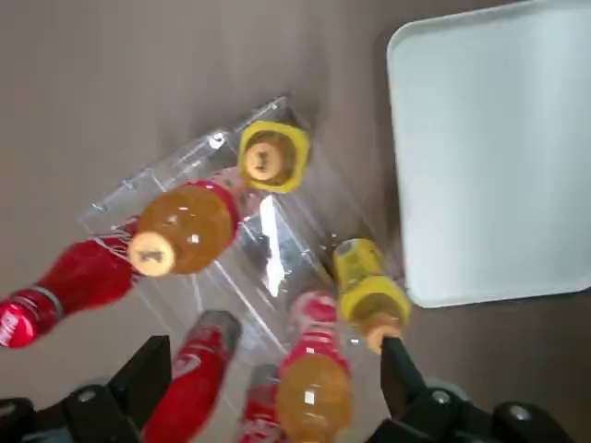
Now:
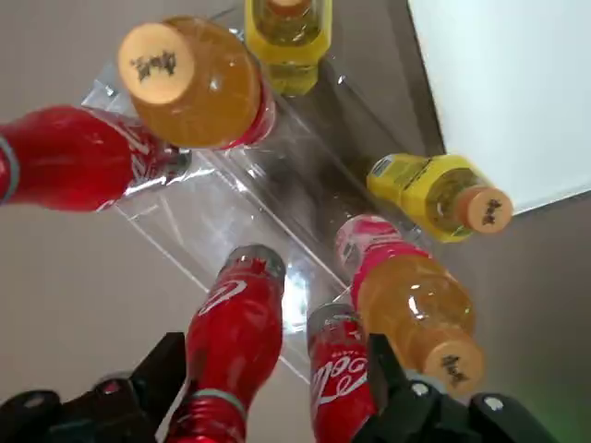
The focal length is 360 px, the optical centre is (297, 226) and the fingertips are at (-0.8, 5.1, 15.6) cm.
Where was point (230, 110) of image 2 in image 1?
[206, 251]
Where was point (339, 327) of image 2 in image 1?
[266, 390]
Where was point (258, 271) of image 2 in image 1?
[213, 345]
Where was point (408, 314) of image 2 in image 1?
[303, 408]
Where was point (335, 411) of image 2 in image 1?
out of view
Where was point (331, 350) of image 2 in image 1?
[256, 410]
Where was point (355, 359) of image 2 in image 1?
[268, 423]
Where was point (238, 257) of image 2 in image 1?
[203, 327]
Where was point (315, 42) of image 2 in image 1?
[287, 183]
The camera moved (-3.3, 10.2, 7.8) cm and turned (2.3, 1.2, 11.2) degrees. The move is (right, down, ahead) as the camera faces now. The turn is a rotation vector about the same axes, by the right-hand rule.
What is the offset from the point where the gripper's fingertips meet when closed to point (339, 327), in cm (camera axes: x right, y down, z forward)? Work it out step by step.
Same point in image 1: (266, 390)
Lens distortion: small
With the camera's turn undone = (266, 390) rotated by (-2.3, -1.2, -11.2) degrees = (292, 412)
Parallax in y = 412 - 327 = 85 px
Pixels from centre = 412 - 226 = 186 px
Depth = (focal length · move down - pixels from centre · move ahead) / parallax = (360 · 10.2 - 186 · 7.8) / 85 = (3672 - 1450.8) / 85 = 2221.2 / 85 = 26.1 cm
Right of the camera = (x - centre x) · depth / focal length = (339 - 297) · 26.1 / 360 = 3.0 cm
Down from the camera = (y - centre y) · depth / focal length = (327 - 226) · 26.1 / 360 = 7.3 cm
Offset = (right, down, depth) - fingertips = (3.0, 7.3, 26.1) - (-0.8, 5.1, 15.6) = (3.8, 2.2, 10.5) cm
Would closing now pinch that exact spot? no
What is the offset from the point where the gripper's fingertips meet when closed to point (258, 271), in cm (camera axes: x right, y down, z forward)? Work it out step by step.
Same point in image 1: (213, 345)
Lens distortion: small
With the camera's turn undone = (213, 345) rotated by (-2.3, -1.2, -11.2) degrees = (230, 377)
Parallax in y = 377 - 271 = 106 px
Pixels from centre = 377 - 226 = 151 px
Depth = (focal length · move down - pixels from centre · move ahead) / parallax = (360 · 10.2 - 151 · 7.8) / 106 = (3672 - 1177.8) / 106 = 2494.2 / 106 = 23.5 cm
Right of the camera = (x - centre x) · depth / focal length = (258 - 297) · 23.5 / 360 = -2.5 cm
Down from the camera = (y - centre y) · depth / focal length = (271 - 226) · 23.5 / 360 = 2.9 cm
Offset = (right, down, depth) - fingertips = (-2.5, 2.9, 23.5) - (-0.8, 5.1, 15.6) = (-1.7, -2.2, 7.9) cm
Would closing now pinch that exact spot? no
